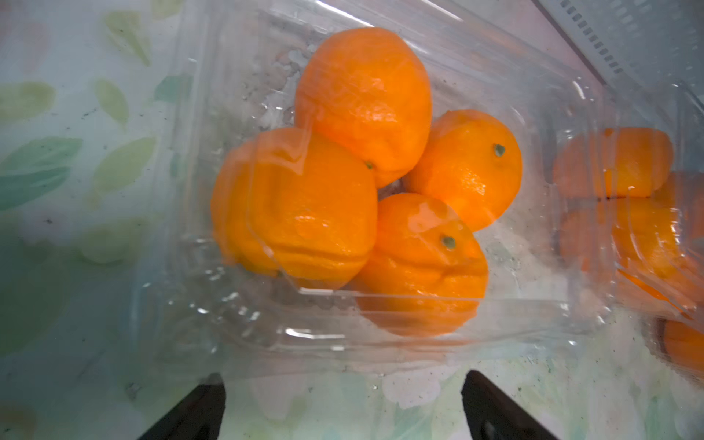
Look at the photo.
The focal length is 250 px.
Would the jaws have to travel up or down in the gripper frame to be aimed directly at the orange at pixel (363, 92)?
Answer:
It's up.
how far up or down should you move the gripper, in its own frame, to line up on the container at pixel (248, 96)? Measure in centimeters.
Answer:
Move the gripper 9.0 centimeters up.
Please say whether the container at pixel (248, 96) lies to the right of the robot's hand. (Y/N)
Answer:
N.
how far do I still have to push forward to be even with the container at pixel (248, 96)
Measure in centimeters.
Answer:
About 11.3 centimeters, forward only.
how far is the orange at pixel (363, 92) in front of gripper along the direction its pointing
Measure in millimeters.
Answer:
It's 68 millimeters.
